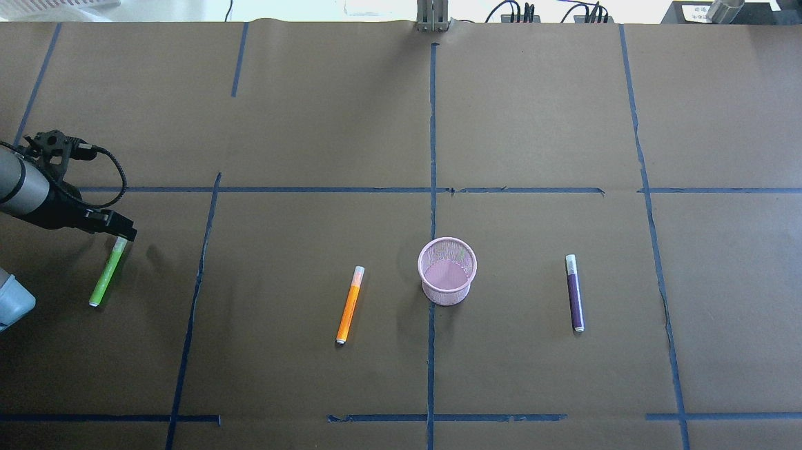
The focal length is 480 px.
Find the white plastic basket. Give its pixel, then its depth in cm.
(27, 6), 112.9 cm
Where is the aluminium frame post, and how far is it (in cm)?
(433, 15), 98.9 cm
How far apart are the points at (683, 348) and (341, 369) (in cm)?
56.3
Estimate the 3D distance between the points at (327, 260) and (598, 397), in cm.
50.7
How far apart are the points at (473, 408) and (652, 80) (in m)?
0.743
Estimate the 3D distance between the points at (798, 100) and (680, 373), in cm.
63.4
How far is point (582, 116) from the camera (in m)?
0.965
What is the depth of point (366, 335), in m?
0.801
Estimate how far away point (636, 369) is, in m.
0.788
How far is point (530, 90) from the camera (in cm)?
98.0
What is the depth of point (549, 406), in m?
0.766
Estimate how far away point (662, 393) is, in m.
0.775
